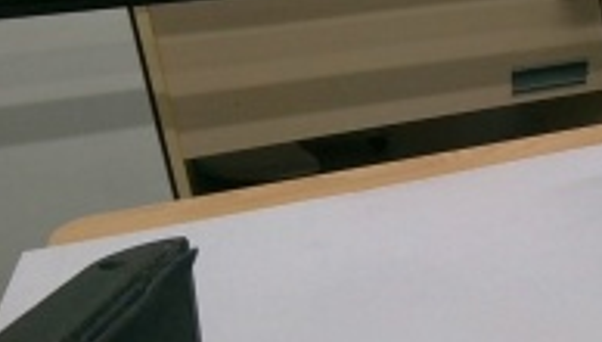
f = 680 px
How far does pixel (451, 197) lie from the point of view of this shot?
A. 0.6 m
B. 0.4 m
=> B.
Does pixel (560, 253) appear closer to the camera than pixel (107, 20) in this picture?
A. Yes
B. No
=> A.
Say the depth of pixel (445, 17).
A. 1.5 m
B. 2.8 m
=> A.
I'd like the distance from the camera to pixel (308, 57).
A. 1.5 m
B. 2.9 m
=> A.
